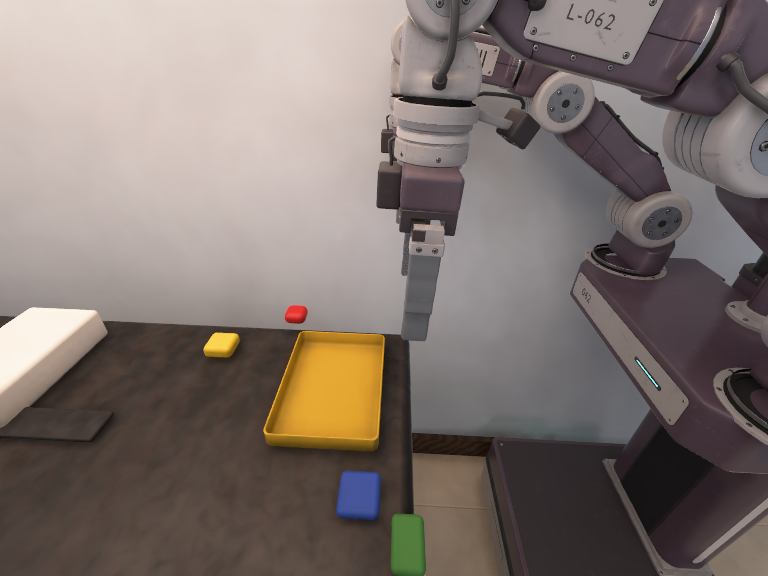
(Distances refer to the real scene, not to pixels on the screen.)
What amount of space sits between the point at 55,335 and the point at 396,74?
2.321 feet

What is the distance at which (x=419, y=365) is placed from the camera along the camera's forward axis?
3.532 ft

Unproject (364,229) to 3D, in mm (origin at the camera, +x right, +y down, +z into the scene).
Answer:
(-46, -139, 841)

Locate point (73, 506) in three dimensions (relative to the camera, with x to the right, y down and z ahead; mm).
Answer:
(-376, 265, 428)

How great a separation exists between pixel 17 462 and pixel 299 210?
2.019 ft

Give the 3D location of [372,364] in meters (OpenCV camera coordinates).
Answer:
(-0.021, 0.137, 0.635)

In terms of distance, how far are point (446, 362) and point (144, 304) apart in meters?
0.88

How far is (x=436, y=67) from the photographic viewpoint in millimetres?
255

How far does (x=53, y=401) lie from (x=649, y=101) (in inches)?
33.21

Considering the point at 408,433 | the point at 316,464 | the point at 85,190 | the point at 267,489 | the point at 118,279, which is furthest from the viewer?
the point at 118,279

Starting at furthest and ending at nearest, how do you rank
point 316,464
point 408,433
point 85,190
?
point 85,190
point 408,433
point 316,464

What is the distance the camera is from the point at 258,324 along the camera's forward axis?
101.5 cm

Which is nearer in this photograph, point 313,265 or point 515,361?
point 313,265

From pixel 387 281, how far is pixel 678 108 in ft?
2.31

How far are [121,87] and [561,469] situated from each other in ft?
4.59

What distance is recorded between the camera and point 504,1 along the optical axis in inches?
9.11

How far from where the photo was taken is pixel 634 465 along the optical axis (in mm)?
904

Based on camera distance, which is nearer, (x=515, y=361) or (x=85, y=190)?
(x=85, y=190)

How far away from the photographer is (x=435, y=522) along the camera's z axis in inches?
43.23

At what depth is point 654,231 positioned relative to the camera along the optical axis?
0.64 meters

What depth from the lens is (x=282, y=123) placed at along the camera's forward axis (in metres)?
0.72

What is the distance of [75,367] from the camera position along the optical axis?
0.61 metres

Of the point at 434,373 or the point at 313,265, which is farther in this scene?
the point at 434,373
